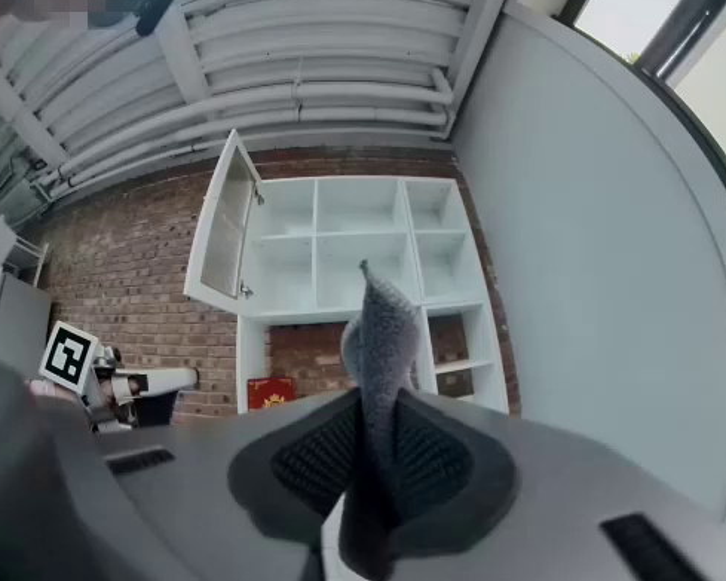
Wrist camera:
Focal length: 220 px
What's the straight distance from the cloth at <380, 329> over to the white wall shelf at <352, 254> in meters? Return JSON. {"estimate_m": 1.01}
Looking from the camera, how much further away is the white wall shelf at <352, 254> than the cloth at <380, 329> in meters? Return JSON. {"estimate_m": 0.99}
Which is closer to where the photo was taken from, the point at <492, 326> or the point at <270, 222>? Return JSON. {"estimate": "point at <492, 326>"}
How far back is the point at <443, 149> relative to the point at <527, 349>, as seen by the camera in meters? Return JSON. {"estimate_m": 0.58}
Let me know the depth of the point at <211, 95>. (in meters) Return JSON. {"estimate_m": 1.09}
